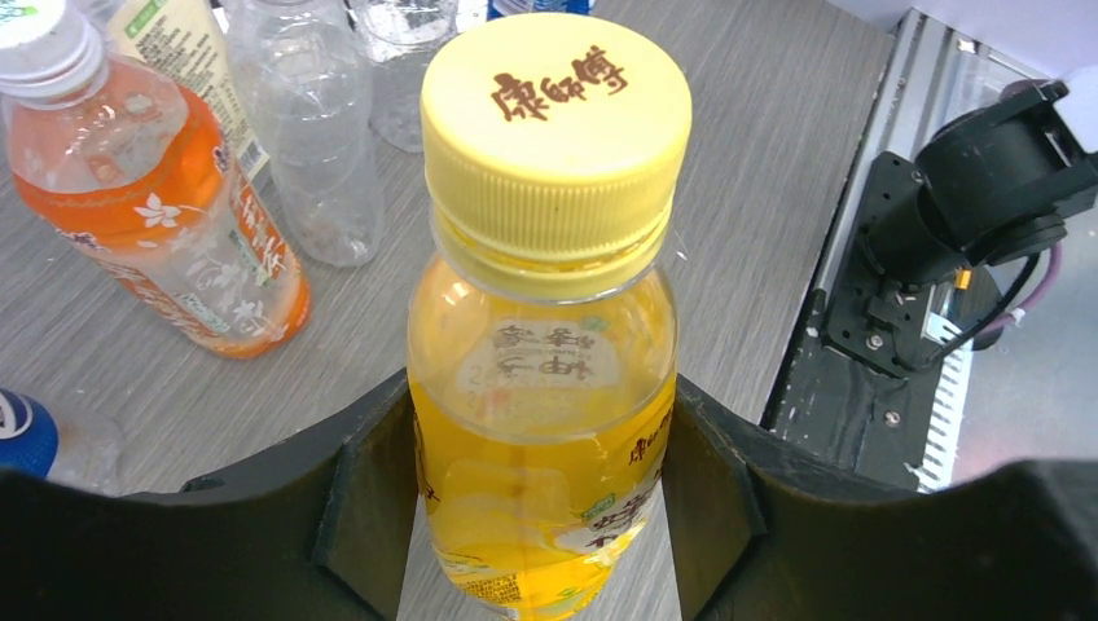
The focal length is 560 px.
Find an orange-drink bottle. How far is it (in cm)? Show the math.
Pixel: (131, 180)
Edges: (82, 251), (203, 102)
Span in pixels = √((203 - 82)² + (251 - 102)²) = 192 px
Real span ≈ 6.7 cm
Depth = focal length · real span / span in pixels = 560 · 6.7 / 192 = 19.5 cm
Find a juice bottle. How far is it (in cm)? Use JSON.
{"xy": [543, 330], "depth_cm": 8.1}
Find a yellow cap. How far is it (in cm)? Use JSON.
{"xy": [554, 104], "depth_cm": 5.7}
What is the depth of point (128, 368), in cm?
32.0
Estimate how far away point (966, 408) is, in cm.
40.3
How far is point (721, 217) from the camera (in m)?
0.432
